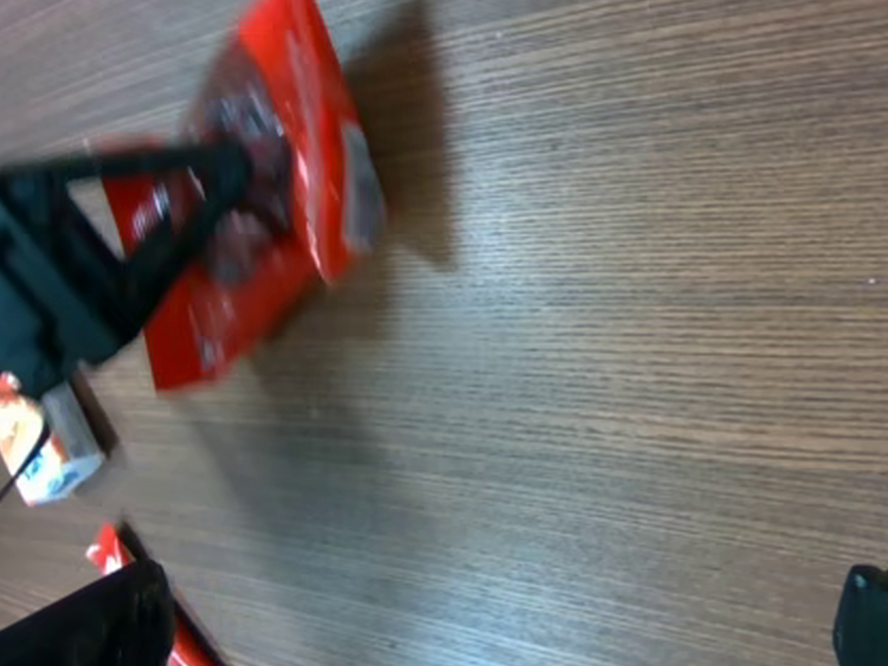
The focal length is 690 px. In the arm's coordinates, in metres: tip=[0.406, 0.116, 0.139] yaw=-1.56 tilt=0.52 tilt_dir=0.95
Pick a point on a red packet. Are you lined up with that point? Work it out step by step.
Red packet: at (305, 224)
Spot straight below the gripper: (697, 397)
Offset right in the picture ~ -0.131 m
Offset up in the picture ~ 0.056 m
Picture right, in the arm's axes = (cos(yaw), sin(yaw)) = (cos(-1.56), sin(-1.56)) = (0.011, -1.000)
Picture up, in the arm's axes = (-sin(yaw), cos(yaw)) = (1.000, 0.011)
Move = offset right * picture right + offset up * picture up = -0.131 * (0.011, -1.000) + 0.056 * (1.000, 0.011) = (0.055, 0.132) m
Goal = tip + move = (0.406, 0.116) + (0.055, 0.132) = (0.461, 0.248) m
Length of the move = sqrt(0.055**2 + 0.132**2) = 0.143 m
Lined up (within 0.02 m)? 0.143 >= 0.02, so no
